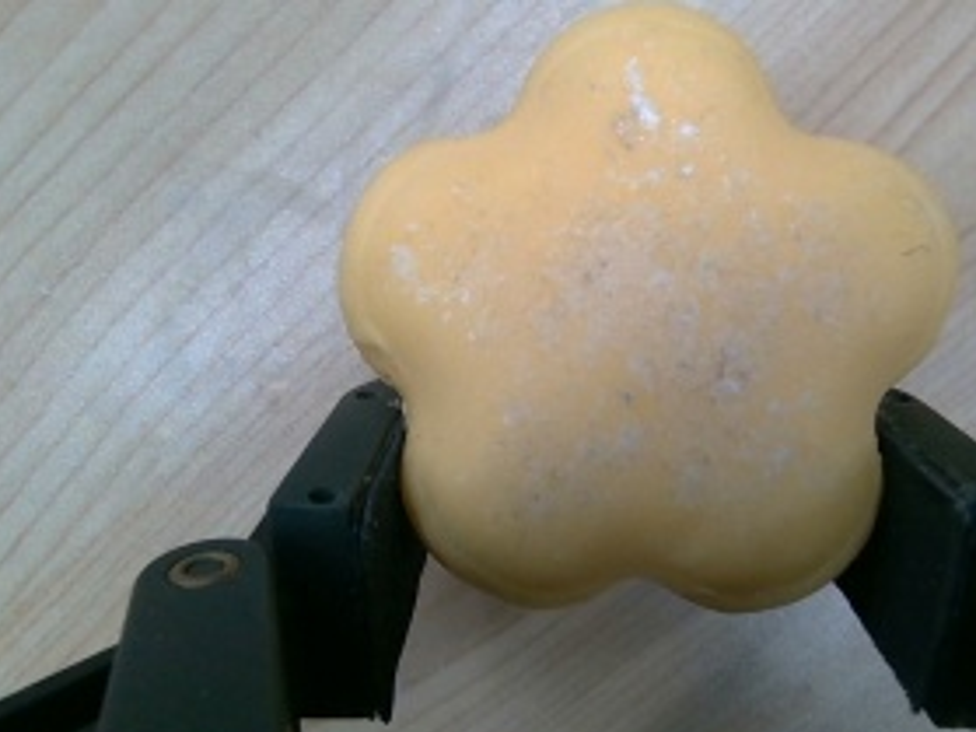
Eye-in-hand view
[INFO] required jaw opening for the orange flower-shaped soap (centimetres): 5.9
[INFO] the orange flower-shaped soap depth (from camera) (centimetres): 6.8
